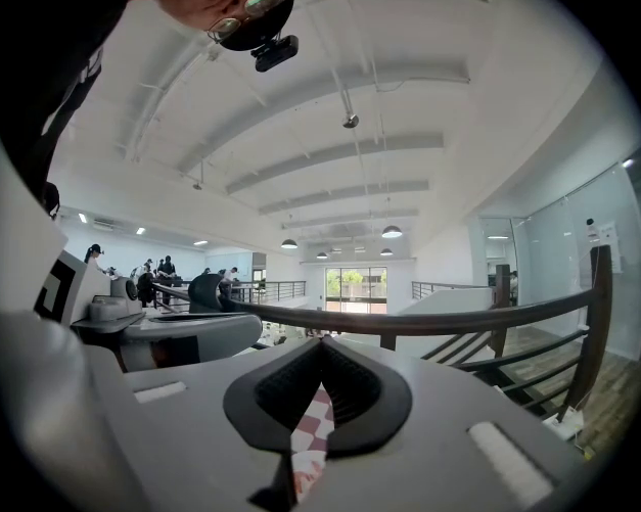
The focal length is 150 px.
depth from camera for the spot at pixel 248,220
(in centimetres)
Somewhere near 482.0cm.
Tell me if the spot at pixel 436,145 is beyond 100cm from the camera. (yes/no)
yes
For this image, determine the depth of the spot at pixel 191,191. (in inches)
Looks like 122.9in.
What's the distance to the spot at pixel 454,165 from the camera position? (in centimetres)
I'd say 224.0cm.
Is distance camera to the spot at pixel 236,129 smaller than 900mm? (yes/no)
no
